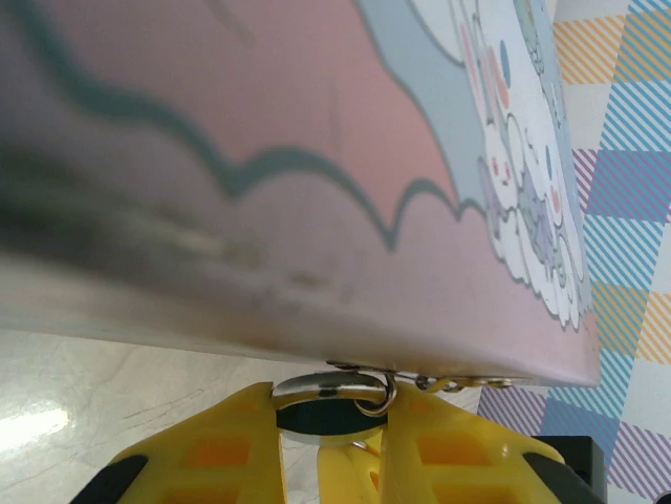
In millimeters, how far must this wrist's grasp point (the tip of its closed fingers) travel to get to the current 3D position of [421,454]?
29

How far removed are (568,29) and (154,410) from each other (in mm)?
699

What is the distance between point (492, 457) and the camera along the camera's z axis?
62 mm

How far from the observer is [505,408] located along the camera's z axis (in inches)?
24.33

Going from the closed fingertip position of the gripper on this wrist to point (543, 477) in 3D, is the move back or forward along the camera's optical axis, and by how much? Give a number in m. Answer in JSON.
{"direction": "back", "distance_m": 0.036}

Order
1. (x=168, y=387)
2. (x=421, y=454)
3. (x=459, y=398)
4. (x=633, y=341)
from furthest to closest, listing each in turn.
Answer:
(x=633, y=341)
(x=459, y=398)
(x=168, y=387)
(x=421, y=454)

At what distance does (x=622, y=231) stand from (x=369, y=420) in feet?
1.97

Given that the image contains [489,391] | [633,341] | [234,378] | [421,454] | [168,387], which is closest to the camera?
[421,454]

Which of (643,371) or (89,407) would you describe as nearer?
(89,407)

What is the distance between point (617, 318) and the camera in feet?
1.78

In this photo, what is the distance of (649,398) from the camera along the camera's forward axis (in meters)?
0.52

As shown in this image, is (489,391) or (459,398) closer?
(459,398)

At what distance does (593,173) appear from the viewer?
56.0 centimetres

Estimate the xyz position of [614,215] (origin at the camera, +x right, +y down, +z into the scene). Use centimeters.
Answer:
(38.2, -5.0, 54.5)

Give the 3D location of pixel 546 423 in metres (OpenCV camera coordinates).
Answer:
(0.313, 0.245, 0.587)

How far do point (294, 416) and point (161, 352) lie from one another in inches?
3.13

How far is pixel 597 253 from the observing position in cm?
55.6

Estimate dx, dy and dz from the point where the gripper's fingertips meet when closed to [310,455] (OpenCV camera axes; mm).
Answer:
(-11, 79, 140)

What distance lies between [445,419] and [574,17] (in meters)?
0.70

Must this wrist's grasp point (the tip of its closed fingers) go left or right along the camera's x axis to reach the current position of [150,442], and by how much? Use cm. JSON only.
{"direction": "left", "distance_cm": 3.0}

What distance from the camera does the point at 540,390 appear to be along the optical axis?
593 mm

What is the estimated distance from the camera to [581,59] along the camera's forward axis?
22.41 inches

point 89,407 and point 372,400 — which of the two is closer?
point 372,400

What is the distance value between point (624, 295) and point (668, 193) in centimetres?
13.8

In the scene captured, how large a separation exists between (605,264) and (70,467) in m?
0.62

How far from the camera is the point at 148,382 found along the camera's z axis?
5.43 inches

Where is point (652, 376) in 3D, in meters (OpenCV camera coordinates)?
(0.413, 0.157, 0.520)
